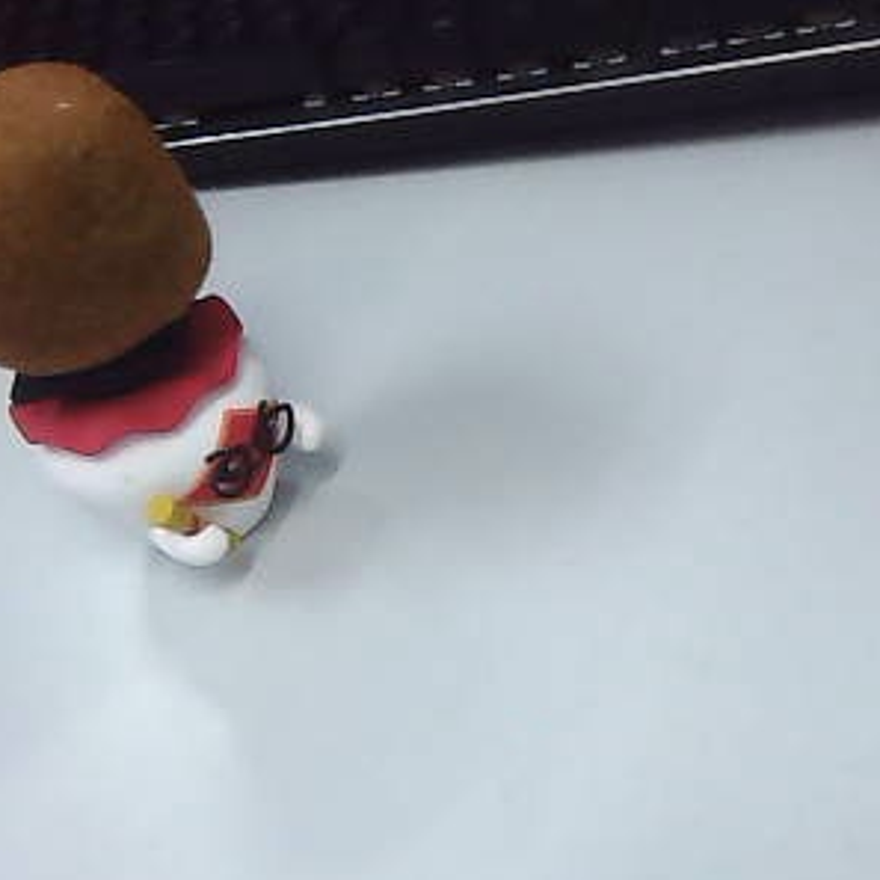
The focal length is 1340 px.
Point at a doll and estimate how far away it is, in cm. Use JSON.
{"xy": [54, 235], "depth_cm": 24.9}
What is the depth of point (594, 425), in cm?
31.7
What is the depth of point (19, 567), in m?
0.326
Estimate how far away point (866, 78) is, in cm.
37.1
